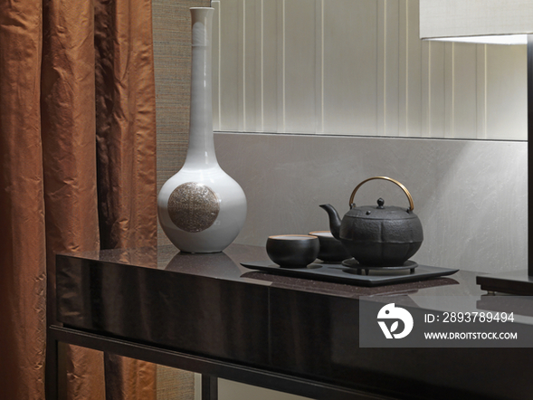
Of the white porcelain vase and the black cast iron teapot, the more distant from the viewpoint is the white porcelain vase.
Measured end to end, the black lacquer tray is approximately 1.2 feet.
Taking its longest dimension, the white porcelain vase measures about 1.6 feet.
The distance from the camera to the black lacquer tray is 6.6 feet.
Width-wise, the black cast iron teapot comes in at 0.6 feet.
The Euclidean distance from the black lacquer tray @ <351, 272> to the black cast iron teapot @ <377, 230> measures 0.3 feet.
